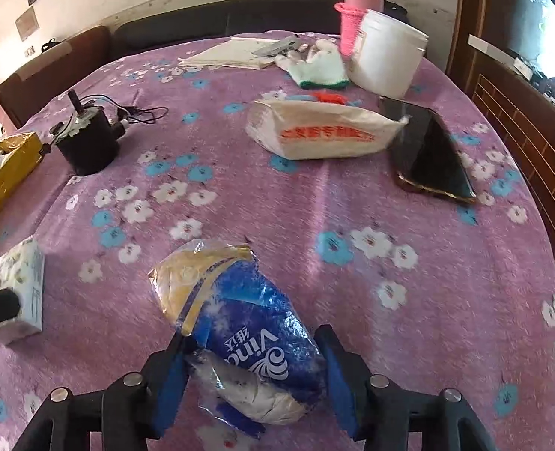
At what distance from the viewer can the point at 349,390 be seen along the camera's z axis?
0.225 ft

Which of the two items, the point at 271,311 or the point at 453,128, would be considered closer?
the point at 271,311

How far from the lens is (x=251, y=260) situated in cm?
11.5

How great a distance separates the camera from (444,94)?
269mm

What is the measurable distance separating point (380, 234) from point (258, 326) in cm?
10.6

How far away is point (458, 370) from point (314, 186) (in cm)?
15.3

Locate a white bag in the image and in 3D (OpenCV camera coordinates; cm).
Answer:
(318, 134), at (3.0, -6.5, 17.9)

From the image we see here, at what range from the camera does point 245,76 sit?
0.34 meters

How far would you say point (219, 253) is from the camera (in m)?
0.11

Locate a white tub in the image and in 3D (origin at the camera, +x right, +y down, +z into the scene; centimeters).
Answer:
(386, 59), at (13.4, -20.3, 25.2)

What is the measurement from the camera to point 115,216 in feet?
0.57

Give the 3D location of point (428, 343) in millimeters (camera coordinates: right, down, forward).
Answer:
(85, 60, 117)

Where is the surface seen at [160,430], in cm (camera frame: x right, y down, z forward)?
(-3.4, 5.9, 5.4)

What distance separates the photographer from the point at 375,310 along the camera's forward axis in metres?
0.13

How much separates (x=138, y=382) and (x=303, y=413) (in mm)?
65

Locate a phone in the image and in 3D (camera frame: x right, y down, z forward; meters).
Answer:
[429, 157], at (0.138, -0.065, 0.205)

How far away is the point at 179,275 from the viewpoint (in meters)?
0.11

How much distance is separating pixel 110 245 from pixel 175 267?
0.09 metres

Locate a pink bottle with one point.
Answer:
[356, 16]

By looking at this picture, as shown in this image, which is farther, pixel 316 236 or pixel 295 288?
pixel 316 236

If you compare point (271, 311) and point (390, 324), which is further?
point (390, 324)
